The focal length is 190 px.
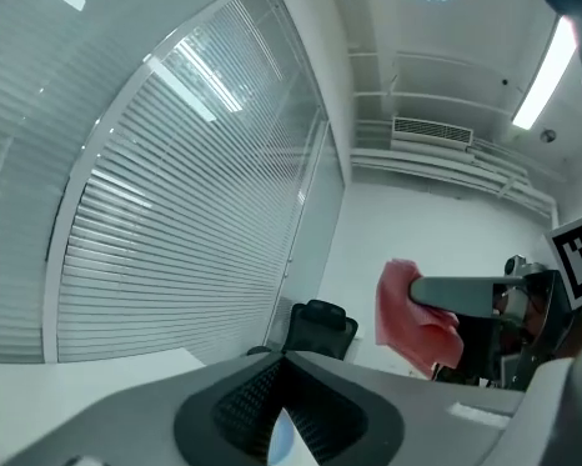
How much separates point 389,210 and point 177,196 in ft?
7.825

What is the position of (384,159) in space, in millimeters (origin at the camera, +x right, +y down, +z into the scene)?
(1228, -1006, 2357)

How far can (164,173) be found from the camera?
458mm

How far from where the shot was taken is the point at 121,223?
37.0cm

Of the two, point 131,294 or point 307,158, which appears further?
point 307,158

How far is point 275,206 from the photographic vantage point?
1.025 meters

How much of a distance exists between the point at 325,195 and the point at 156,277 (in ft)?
5.133

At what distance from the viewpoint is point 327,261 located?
2237 mm

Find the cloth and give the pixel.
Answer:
(416,320)

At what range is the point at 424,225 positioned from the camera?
2.099m

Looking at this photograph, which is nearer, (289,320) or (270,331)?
(270,331)

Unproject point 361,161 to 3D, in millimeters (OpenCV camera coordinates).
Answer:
(945, -976, 2453)

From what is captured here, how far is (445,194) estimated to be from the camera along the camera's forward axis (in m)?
2.164

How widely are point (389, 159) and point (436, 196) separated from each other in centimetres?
80.0

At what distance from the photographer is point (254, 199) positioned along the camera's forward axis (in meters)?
0.852

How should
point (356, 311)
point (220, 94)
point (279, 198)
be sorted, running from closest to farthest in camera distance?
point (220, 94)
point (279, 198)
point (356, 311)

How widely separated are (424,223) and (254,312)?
7.432 feet

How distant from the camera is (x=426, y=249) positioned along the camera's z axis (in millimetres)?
1989
